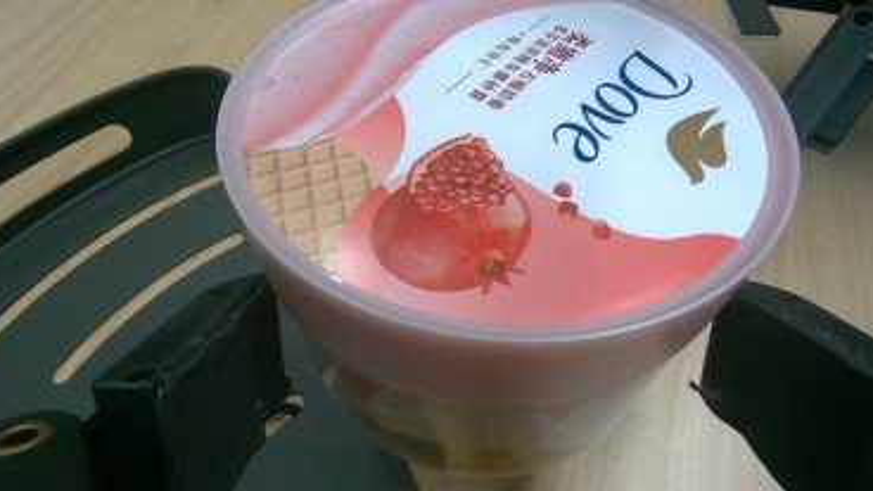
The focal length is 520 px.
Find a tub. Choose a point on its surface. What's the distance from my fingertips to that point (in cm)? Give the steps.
Where the fingertips would meet: pixel (490, 319), depth ≈ 11.4 cm
Tub: pixel (501, 224), depth ≈ 6.8 cm
Ahead = object depth - fingertip depth = 6.8 - 11.4 = -4.6 cm
Right of the fingertips ≈ -0.2 cm
Down from the fingertips ≈ -1.6 cm
Total distance = √(ahead² + right² + down²) = √((-4.6)² + (-0.2)² + (-1.6)²) = 4.9 cm
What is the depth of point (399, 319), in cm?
6.1
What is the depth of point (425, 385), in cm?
7.2
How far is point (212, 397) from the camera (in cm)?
7.0
